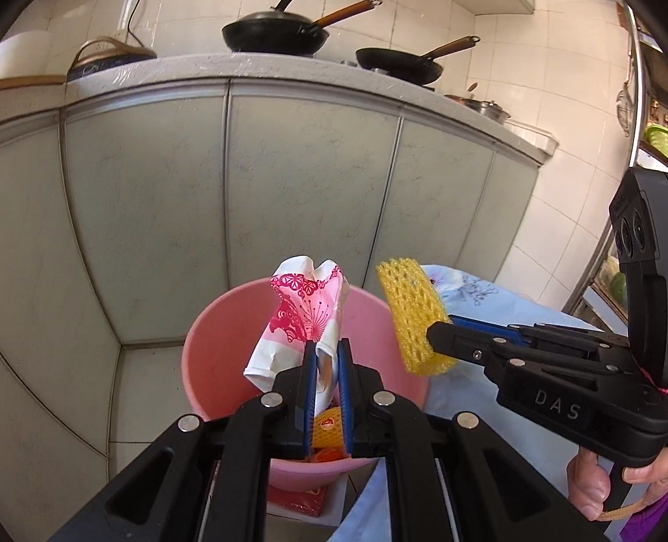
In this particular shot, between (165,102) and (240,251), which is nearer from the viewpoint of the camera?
(165,102)

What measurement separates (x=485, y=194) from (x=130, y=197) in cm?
103.0

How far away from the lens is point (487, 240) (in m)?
0.96

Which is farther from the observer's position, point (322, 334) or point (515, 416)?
point (515, 416)

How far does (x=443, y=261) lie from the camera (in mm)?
924

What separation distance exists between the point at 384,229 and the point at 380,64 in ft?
1.85

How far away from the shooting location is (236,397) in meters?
0.29

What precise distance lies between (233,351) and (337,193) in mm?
458

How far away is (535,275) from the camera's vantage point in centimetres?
95.4

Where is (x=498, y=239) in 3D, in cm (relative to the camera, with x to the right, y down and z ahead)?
(69.5, -13.8, 98.8)

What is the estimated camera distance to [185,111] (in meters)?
0.40

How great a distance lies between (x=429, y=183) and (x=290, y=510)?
80.6 centimetres

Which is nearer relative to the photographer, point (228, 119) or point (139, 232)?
point (228, 119)

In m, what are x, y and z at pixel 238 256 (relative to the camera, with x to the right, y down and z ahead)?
(-0.232, -0.036, 0.625)

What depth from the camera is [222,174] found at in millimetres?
503

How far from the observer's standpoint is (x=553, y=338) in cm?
11.9

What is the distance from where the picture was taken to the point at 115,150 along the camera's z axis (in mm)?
369

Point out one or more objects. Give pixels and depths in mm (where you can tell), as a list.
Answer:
- bucket [224, 333]: 269 mm
- wall tiles [562, 167]
- paper cup [301, 316]: 140 mm
- pans [277, 32]
- cupboard doors [307, 194]: 602 mm
